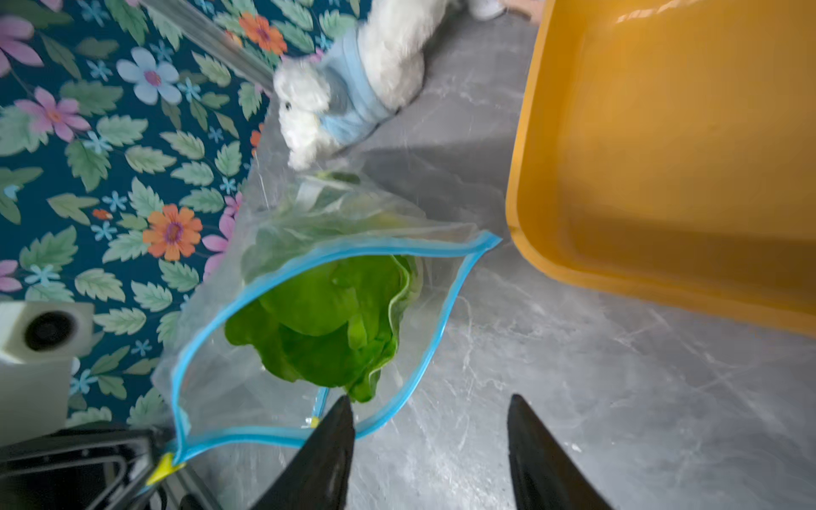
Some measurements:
I'm trying to aim at the yellow rectangular plastic tray at (661, 194) — tell me the sideways and up/down shift.
Answer: 17.1cm to the right and 2.9cm up.
How far forward until the jaws are level with the yellow rectangular plastic tray at (661, 194)?
Answer: 13.9cm.
